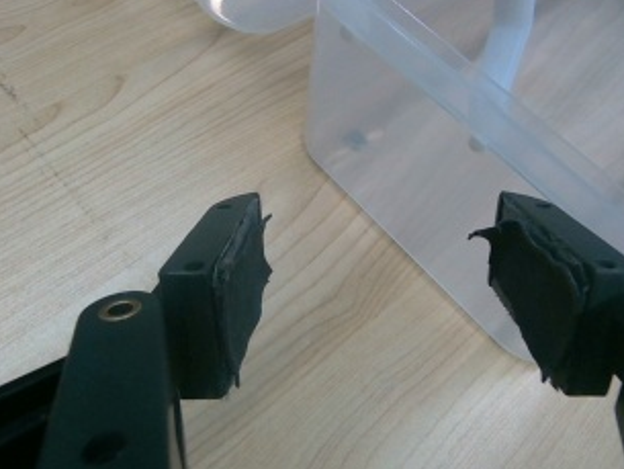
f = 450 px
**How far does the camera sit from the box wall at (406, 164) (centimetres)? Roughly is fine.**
around 17 cm

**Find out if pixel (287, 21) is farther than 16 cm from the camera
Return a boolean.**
true

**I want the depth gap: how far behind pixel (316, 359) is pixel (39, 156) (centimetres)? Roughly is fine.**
around 3 cm

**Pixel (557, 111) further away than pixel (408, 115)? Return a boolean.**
true

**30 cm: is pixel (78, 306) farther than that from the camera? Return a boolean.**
false

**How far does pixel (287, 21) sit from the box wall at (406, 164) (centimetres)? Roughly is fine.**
around 12 cm

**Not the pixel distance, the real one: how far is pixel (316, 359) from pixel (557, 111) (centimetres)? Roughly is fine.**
around 21 cm

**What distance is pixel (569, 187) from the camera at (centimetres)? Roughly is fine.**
around 11 cm

